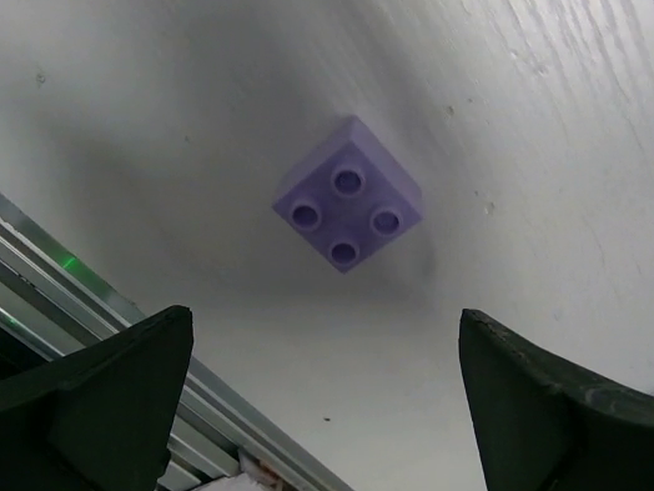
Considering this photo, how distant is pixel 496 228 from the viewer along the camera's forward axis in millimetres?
159

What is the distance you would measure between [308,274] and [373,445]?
10.1cm

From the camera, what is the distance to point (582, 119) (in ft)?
0.450

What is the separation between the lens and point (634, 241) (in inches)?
6.15

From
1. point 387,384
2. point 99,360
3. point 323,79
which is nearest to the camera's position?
point 99,360

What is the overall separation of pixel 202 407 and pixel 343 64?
0.536ft

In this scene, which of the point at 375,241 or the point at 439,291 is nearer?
the point at 375,241

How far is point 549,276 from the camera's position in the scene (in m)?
0.167

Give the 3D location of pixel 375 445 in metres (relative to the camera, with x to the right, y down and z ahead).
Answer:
(0.023, 0.094, 0.226)

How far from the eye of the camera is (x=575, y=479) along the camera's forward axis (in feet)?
0.236

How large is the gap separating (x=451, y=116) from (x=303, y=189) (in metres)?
0.047

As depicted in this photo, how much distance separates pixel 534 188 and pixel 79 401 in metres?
0.133

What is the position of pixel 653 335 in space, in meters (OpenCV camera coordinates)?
(0.121, 0.033, 0.176)

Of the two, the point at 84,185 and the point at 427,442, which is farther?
the point at 427,442

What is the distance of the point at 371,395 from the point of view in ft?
0.679

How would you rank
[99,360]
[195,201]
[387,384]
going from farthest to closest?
[387,384] → [195,201] → [99,360]

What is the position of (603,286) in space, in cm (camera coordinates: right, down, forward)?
(9.6, 1.4, 16.6)

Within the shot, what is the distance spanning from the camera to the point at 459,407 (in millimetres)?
206

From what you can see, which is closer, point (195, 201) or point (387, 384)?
point (195, 201)

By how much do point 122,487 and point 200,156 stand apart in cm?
9.5

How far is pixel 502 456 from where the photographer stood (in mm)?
105

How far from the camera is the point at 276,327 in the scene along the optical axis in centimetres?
19.1

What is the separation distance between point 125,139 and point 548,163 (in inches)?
5.09
